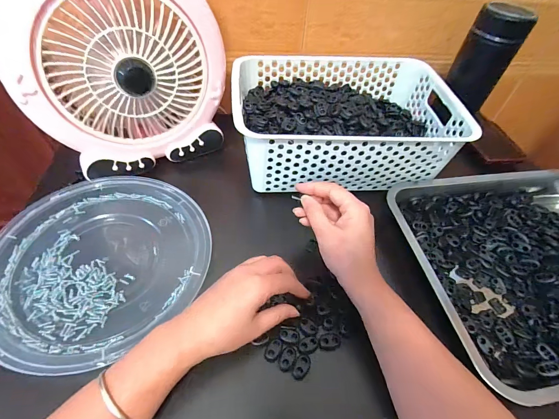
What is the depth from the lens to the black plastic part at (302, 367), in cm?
29.1
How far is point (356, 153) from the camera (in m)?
0.410
